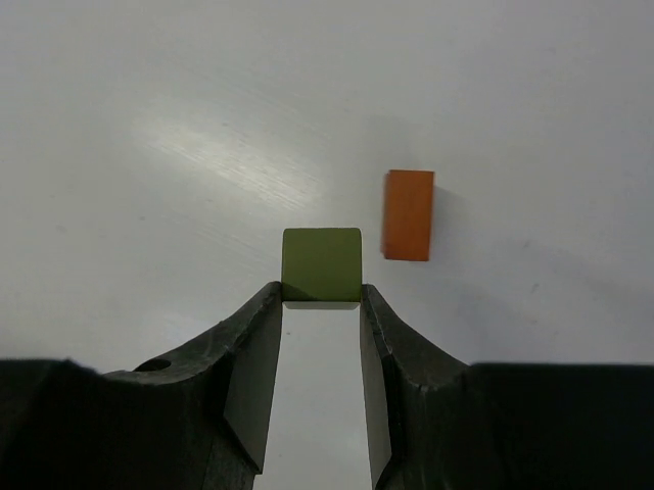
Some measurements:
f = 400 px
<question>Considering the location of the orange block at (409, 214), what displacement along the camera's left/right, up/down and forward/back would the olive green block at (322, 263) need to reach it? In inches, please.</question>
<answer>Right: 2.1 inches, up: 1.0 inches, forward: 4.6 inches.</answer>
<question>Is the orange block at (409, 214) small enough across to fit between gripper fingers set to 2 inches?</question>
<answer>Yes.</answer>
<question>Does the olive green block at (322, 263) have a width above 0.6 inches?</question>
<answer>Yes.</answer>
